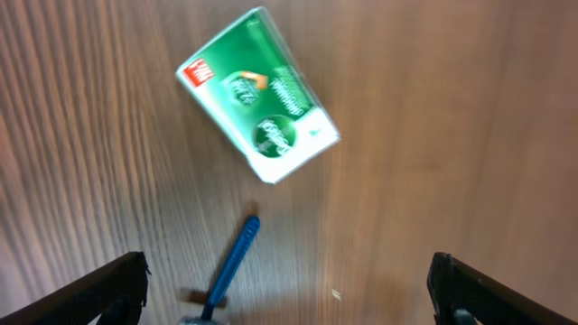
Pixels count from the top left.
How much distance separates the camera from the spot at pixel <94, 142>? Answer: around 18.2 cm
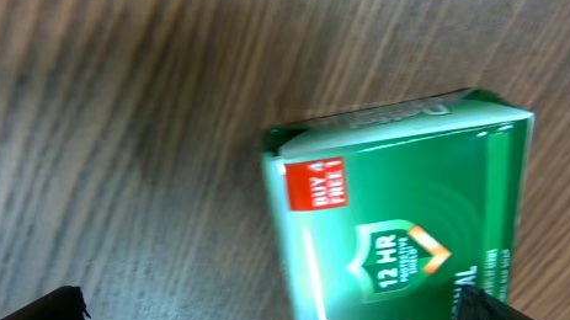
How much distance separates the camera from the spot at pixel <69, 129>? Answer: around 10.8 cm
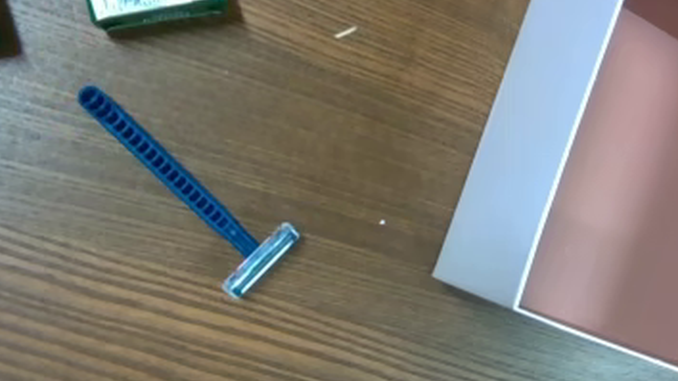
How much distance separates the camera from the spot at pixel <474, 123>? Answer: around 33.8 cm
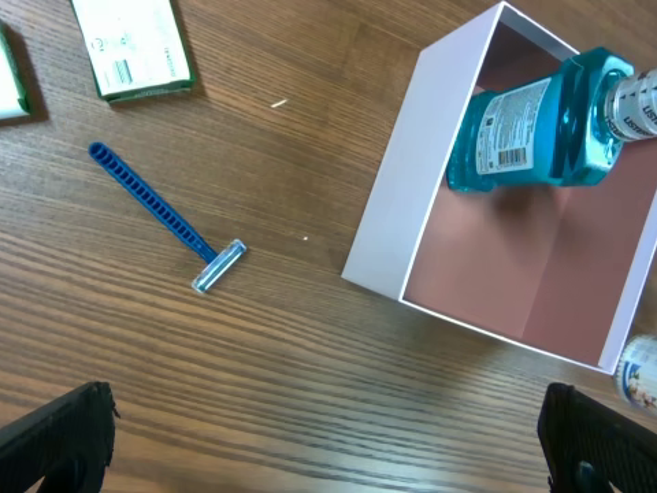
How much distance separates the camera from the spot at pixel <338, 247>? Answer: around 33.8 cm
